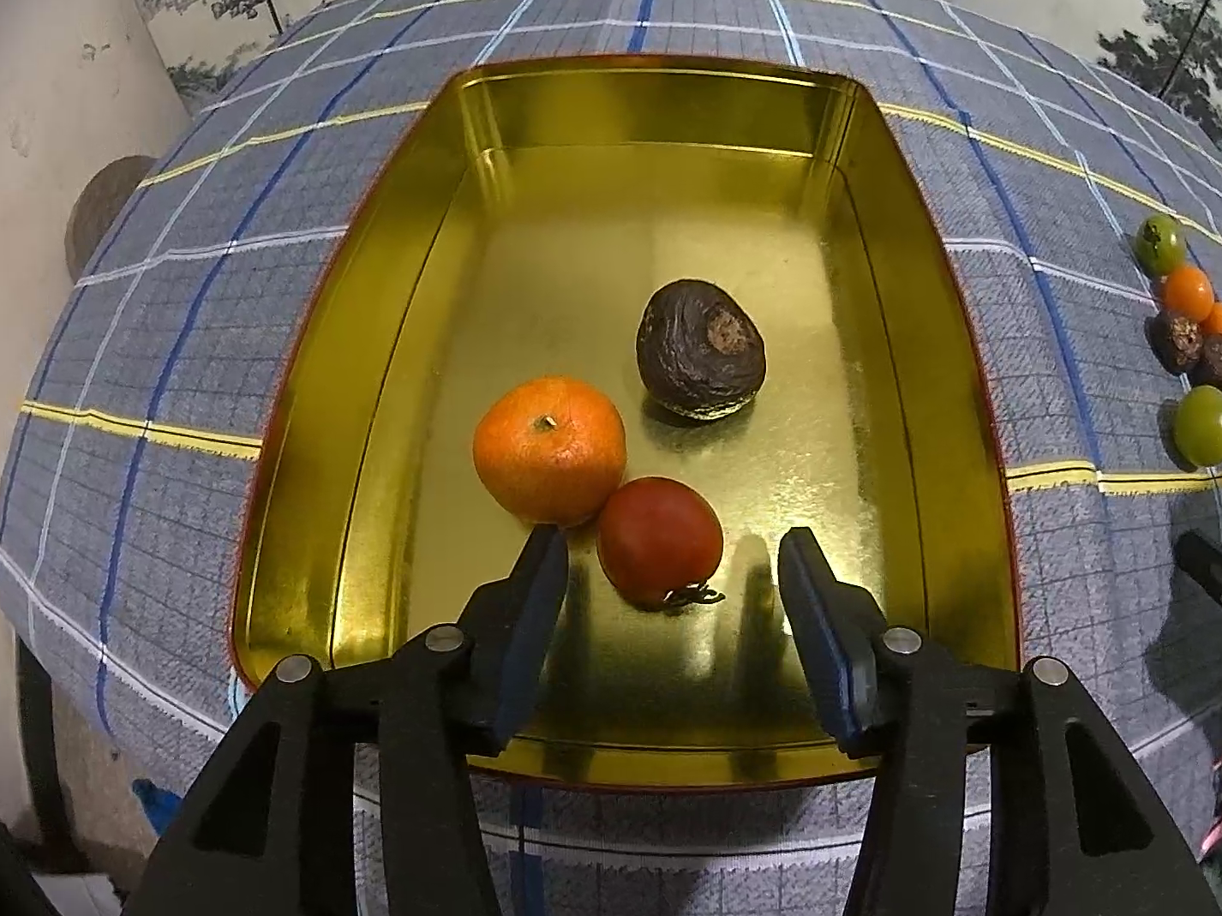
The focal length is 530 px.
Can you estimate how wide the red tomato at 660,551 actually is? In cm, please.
I'd estimate 3.0 cm.

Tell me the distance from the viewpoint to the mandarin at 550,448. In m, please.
It's 0.123 m away.

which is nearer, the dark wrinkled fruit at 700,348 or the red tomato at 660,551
It looks like the red tomato is nearer.

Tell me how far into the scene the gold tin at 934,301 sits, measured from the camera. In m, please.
0.140 m or so.

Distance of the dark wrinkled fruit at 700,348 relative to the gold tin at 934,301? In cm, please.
About 7.2 cm, straight-line.

